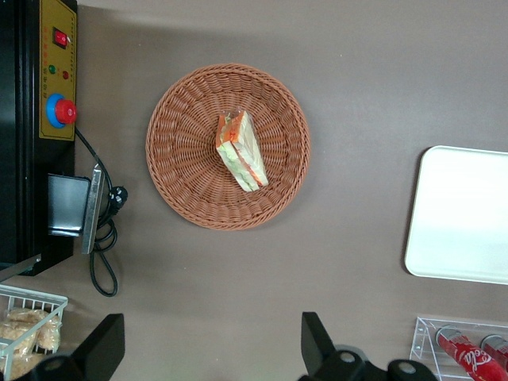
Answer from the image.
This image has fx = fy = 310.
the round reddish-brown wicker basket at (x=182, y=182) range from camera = 59.0cm
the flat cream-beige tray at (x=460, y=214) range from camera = 61.3cm
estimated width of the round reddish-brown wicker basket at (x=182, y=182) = 29.2cm
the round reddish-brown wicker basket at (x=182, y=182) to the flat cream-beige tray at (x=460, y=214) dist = 55.5cm
